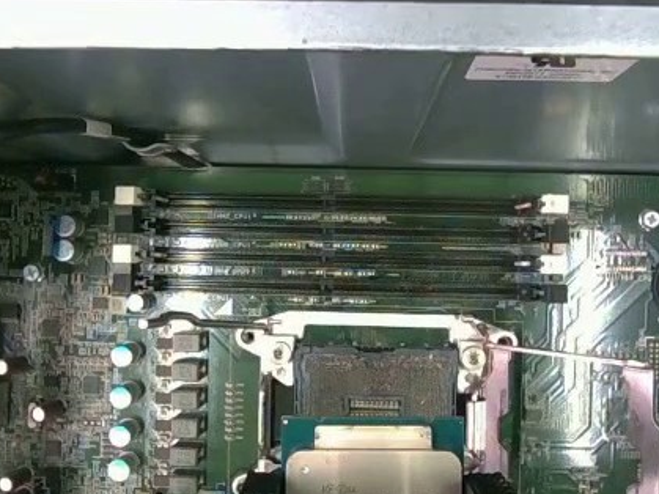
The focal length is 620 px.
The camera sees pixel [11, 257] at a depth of 24 cm.
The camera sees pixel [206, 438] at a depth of 23 cm.
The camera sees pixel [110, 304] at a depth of 23 cm.
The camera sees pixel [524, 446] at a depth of 23 cm.
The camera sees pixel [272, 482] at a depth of 14 cm.
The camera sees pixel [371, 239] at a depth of 23 cm.
